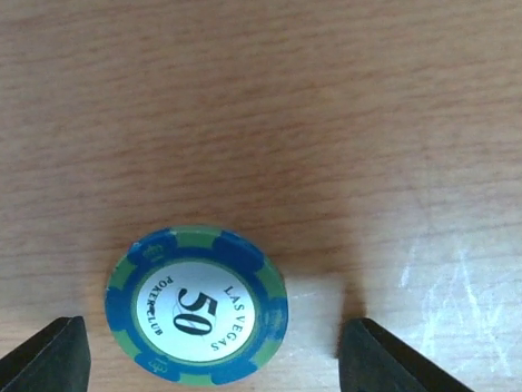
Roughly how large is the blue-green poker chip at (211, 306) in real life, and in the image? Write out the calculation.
Actual size ~ 3.9 cm
Endpoints: (106, 306), (286, 306)
Size in the image = 286 - 106 = 180 px
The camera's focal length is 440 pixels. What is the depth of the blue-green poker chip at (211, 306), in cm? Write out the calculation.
Distance = focal length * actual size / size in the image = 440 * 3.9 / 180 = 9.5 cm
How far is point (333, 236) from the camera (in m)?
0.09
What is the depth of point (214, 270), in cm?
9.0
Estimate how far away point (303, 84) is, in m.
0.08
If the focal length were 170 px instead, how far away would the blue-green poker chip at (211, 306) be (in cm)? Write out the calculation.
Distance = focal length * actual size / size in the image = 170 * 3.9 / 180 = 3.7 cm
